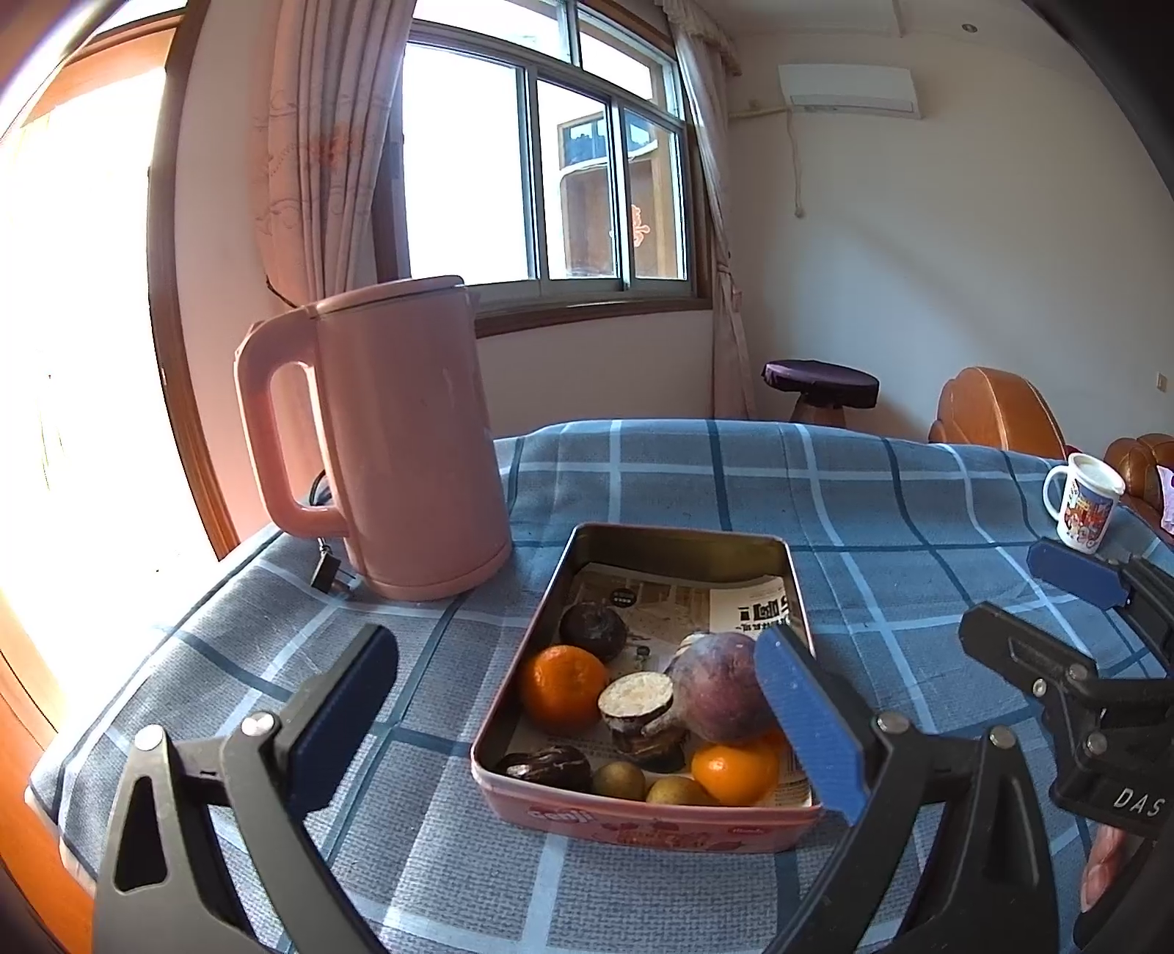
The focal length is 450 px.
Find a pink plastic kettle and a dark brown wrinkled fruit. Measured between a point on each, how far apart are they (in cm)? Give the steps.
Pink plastic kettle: at (389, 356), depth: about 26.0 cm
Dark brown wrinkled fruit: at (593, 627), depth: about 25.6 cm
Gap across the image: about 21.1 cm
Depth gap = 26.0 - 25.6 = 0.4 cm
Total distance = sqrt(gap across the image^2 + depth gap^2) = sqrt(21.1^2 + 0.4^2) = 21.1 cm
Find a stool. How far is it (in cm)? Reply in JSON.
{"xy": [829, 389], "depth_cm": 178.1}
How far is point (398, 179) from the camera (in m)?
0.85
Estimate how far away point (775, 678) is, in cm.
9.7
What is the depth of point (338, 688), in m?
0.08
